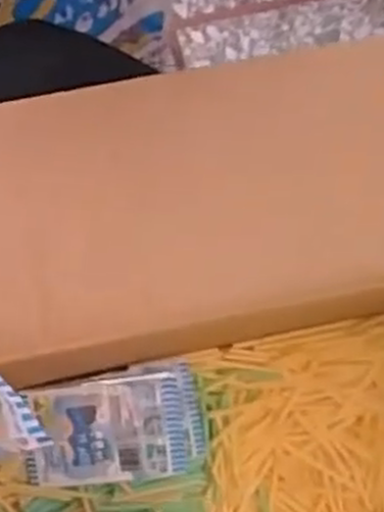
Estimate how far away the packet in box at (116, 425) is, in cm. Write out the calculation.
Opposite edges: (26, 461), (206, 435)
Physical size ≈ 12.5 cm
Apparent size = √((206 − 26)² + (461 − 435)²) = 182 px
Focal length ≈ 820 px
Distance from the camera = focal length × physical size ÷ apparent size = 820 × 12.5 ÷ 182 = 56.3 cm
